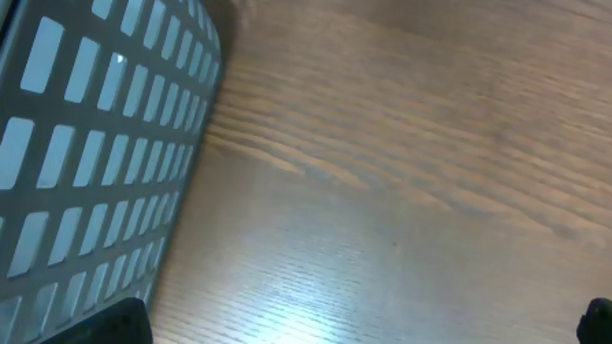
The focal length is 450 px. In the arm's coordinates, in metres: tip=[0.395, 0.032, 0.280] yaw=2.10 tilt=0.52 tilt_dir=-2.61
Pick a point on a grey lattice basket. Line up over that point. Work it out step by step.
Grey lattice basket: at (70, 44)
Where the gripper would land: (358, 229)
Error right in the picture: about -0.113 m
Error up in the picture: about 0.086 m
Picture right, in the arm's axes = (cos(yaw), sin(yaw)) = (cos(2.10), sin(2.10)) = (-0.505, 0.863)
Picture up, in the arm's axes = (-sin(yaw), cos(yaw)) = (-0.863, -0.505)
Move = error right * picture right + error up * picture up = -0.113 * (-0.505, 0.863) + 0.086 * (-0.863, -0.505) = (-0.017, -0.141) m
Target = tip + move = (0.395, 0.032) + (-0.017, -0.141) = (0.378, -0.109) m
Distance to move = sqrt((-0.017)^2 + (-0.141)^2) = 0.142 m
Lined up before moving (within 0.02 m)? 0.142 >= 0.02, so no
